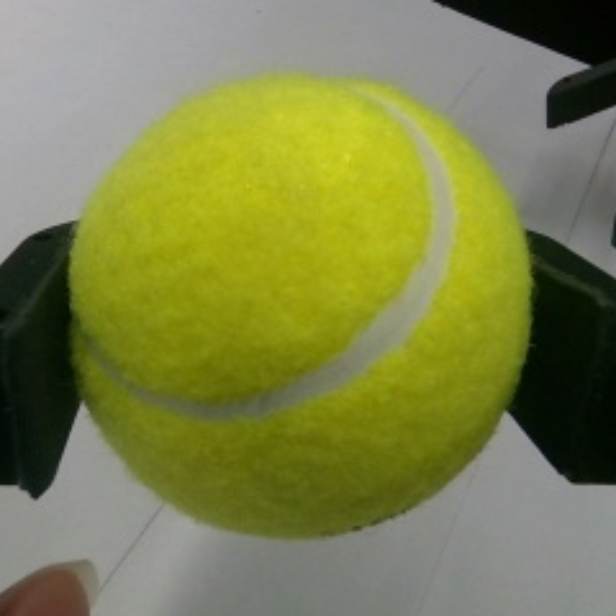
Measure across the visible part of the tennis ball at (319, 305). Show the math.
Actual size ≈ 6.3 cm
Opposite edges: (73, 305), (527, 305)
Size in pixels = 527 - 73 = 454 px
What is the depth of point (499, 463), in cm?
22.3
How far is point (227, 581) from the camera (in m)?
0.18
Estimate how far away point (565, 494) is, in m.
0.22
